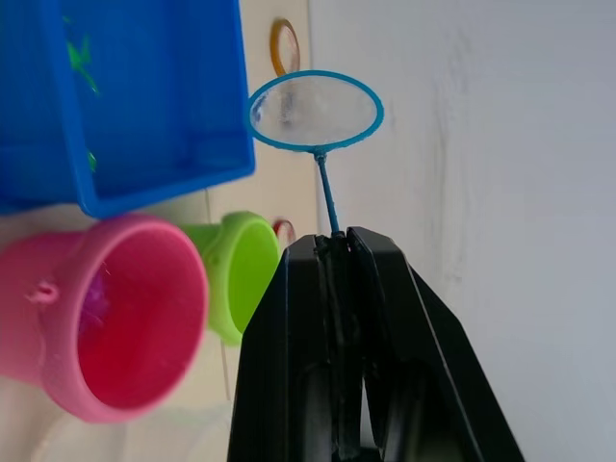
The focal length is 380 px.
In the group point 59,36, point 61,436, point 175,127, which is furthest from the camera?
point 175,127

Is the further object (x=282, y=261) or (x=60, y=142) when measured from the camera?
(x=60, y=142)

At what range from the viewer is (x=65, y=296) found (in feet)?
0.54

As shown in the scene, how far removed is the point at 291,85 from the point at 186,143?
0.18m

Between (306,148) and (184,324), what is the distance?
0.14 m

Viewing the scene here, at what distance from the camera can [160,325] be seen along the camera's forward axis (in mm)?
247

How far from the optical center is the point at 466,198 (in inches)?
26.10

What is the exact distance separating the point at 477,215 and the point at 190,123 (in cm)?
52.1

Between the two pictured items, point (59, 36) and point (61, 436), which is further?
point (61, 436)

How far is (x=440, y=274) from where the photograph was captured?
708 millimetres

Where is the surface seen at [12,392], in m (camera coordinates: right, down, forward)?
(-0.166, 0.092, 0.209)

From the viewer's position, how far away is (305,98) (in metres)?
0.20

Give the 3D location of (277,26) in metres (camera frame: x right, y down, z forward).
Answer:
(-0.044, -0.283, 0.526)

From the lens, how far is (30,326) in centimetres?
17.4

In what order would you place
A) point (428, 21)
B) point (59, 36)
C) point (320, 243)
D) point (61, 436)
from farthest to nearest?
point (428, 21) → point (61, 436) → point (59, 36) → point (320, 243)

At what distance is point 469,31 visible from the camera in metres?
0.60

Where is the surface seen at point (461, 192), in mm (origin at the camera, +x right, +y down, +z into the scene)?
(269, -63, 664)

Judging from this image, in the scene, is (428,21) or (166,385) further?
(428,21)

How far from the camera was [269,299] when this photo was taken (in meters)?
0.07

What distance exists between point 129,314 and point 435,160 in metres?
0.57

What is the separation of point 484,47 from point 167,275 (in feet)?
1.97

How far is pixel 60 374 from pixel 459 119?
2.114 ft

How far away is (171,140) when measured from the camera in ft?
1.09
